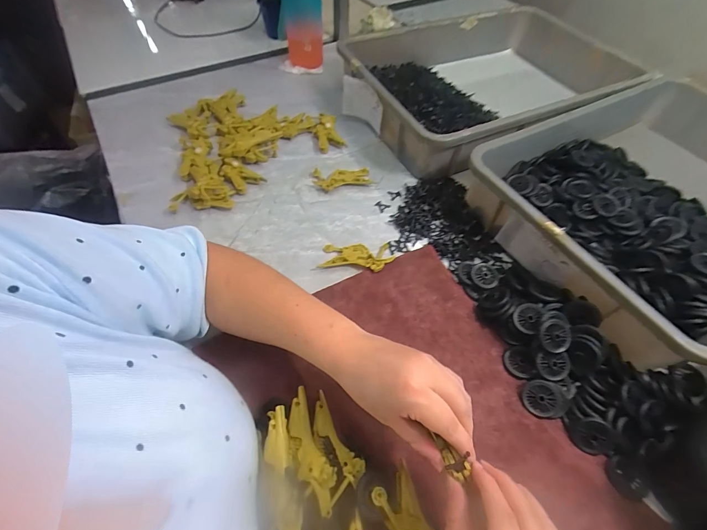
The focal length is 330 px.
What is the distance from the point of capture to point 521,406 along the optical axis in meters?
0.365

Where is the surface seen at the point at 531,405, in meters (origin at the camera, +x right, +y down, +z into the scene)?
(0.195, 0.154, 0.363)

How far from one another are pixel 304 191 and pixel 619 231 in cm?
48.8

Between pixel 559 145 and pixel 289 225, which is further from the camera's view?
pixel 559 145

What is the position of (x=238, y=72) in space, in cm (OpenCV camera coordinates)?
(-27.8, -46.5, 80.2)

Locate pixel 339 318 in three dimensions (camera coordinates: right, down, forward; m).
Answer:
(-0.013, 0.050, 0.305)

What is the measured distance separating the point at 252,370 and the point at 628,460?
1.345 ft

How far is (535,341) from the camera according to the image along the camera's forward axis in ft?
1.244

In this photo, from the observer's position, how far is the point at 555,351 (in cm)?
37.2

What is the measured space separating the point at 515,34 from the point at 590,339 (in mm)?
807

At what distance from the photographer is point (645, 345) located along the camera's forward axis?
0.373 m

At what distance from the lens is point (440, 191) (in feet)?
1.820

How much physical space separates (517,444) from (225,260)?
1.194 feet

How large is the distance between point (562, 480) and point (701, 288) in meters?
0.305

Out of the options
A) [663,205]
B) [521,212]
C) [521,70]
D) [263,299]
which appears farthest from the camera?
[521,70]

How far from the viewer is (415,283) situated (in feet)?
1.487

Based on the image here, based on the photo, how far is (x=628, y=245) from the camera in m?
0.471

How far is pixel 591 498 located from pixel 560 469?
3.3 cm

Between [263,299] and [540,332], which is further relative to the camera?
[540,332]

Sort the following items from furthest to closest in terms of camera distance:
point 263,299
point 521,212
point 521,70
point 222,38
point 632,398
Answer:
point 222,38
point 521,70
point 521,212
point 632,398
point 263,299

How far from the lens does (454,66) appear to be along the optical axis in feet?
2.631

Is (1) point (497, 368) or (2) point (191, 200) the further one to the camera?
(2) point (191, 200)

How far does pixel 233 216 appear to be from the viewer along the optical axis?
20.68 inches
